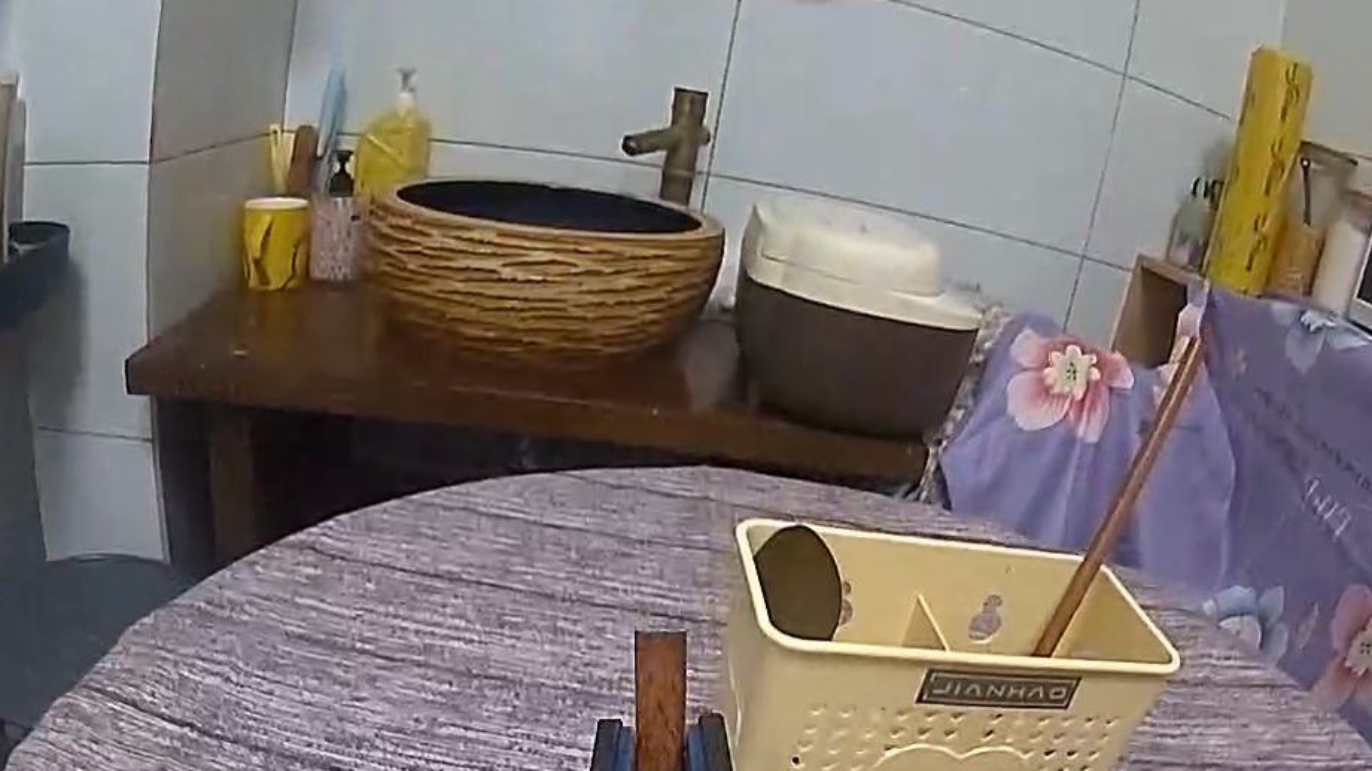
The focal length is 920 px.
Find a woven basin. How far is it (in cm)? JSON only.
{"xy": [505, 268], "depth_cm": 79.5}
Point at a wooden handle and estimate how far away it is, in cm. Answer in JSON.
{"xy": [1183, 369], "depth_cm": 31.0}
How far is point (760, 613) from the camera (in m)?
0.248
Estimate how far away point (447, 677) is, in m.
0.439
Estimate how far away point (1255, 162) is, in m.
0.991
